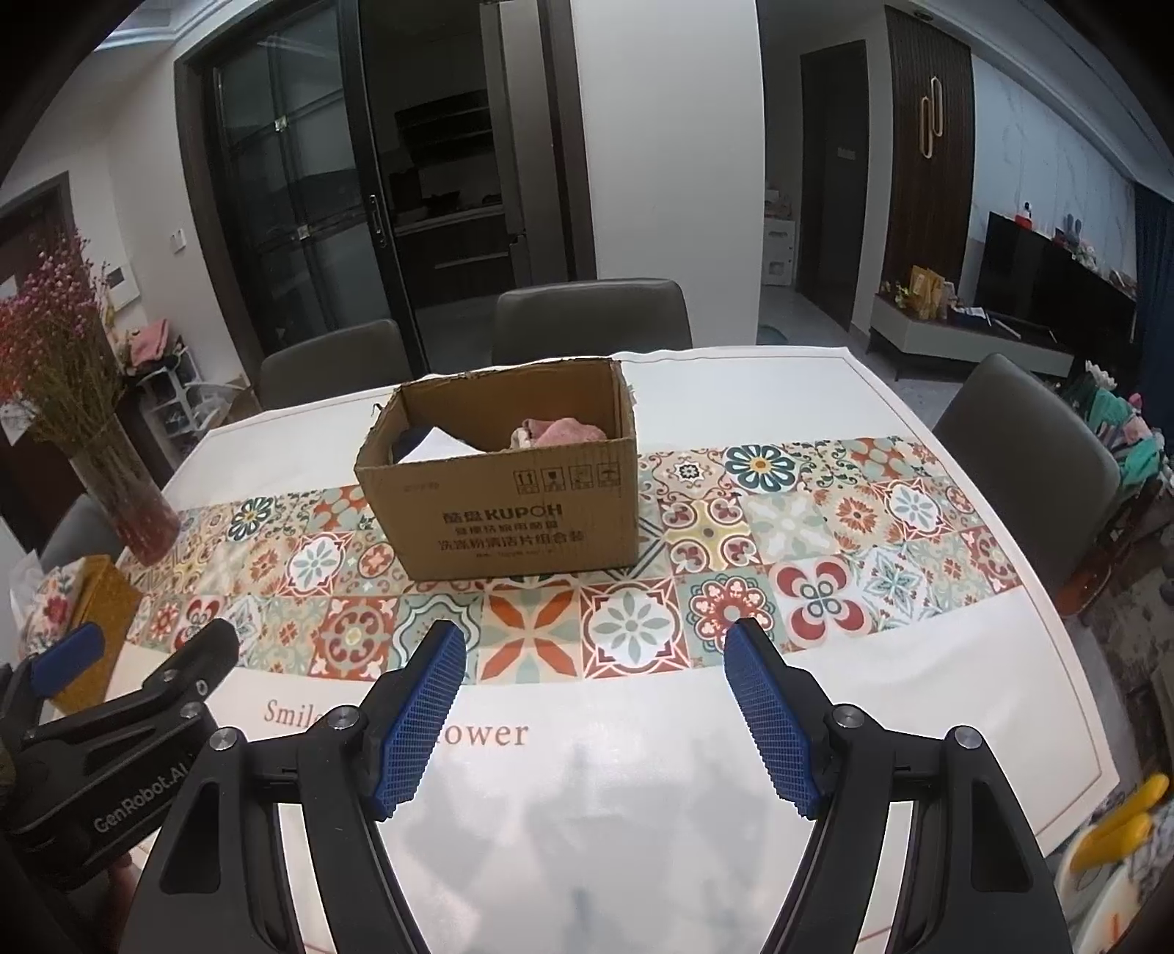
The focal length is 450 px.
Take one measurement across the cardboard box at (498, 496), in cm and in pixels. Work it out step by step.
Physical size ~ 20.8 cm
Opposite edges: (487, 370), (506, 575)
Size in pixels = sqrt((506 - 487)**2 + (575 - 370)**2) = 206 px
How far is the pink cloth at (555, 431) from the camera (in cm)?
46.9
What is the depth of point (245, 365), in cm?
151.0
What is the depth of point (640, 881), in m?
0.23
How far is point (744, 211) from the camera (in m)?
1.25
